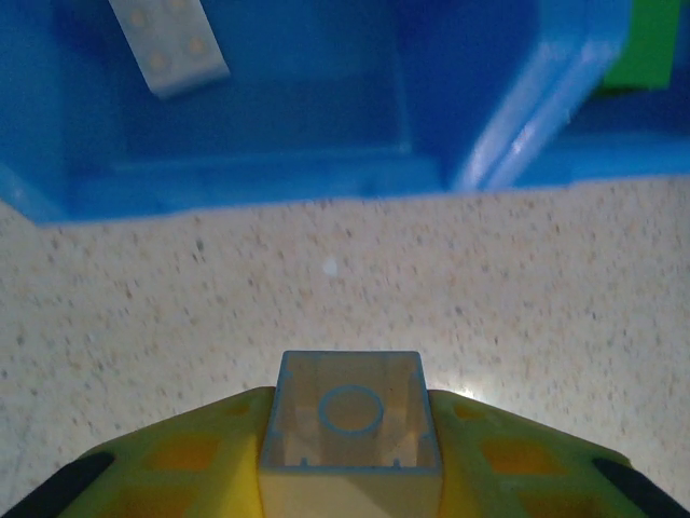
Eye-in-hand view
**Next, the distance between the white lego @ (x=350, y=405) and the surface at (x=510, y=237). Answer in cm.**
It comes to 16.8 centimetres.

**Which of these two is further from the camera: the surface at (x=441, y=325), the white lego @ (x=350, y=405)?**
That would be the surface at (x=441, y=325).

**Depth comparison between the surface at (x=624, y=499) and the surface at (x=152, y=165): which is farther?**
My answer is the surface at (x=152, y=165).

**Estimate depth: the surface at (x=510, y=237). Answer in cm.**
22.1 centimetres.

